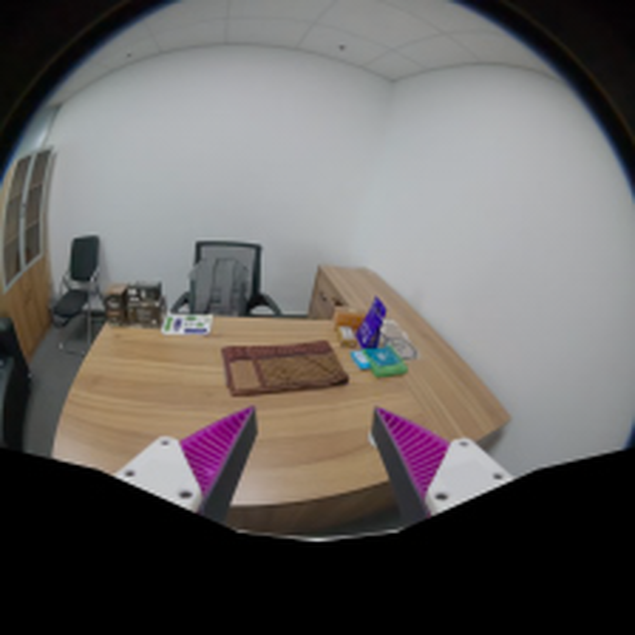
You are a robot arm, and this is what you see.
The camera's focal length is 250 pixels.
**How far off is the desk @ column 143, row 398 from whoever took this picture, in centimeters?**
51.7 cm

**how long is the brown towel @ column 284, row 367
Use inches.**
14.5 in

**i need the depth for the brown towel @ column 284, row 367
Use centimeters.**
75.5 cm

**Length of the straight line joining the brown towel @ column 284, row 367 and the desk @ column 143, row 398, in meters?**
0.444 m

